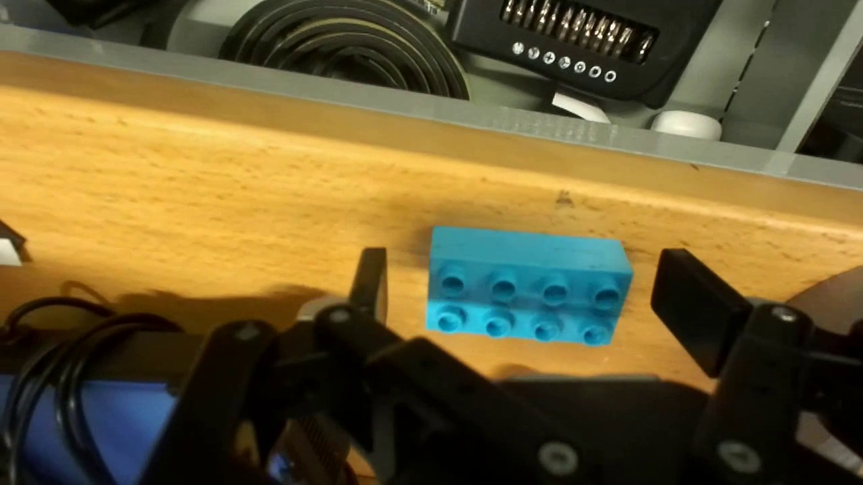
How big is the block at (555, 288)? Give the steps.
Actual size ~ 6.6 cm
Edges: (429, 278), (626, 294)
Size in pixels = sqrt((626 - 429)**2 + (294 - 278)**2) = 198 px
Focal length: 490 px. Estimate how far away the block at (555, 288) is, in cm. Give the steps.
Distance = focal length * actual size / size in pixels = 490 * 6.6 / 198 = 16.3 cm
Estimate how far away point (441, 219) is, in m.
0.180
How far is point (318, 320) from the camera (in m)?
0.111
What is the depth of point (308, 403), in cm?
11.5
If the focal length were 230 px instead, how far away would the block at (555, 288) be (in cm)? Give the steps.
Distance = focal length * actual size / size in pixels = 230 * 6.6 / 198 = 7.7 cm
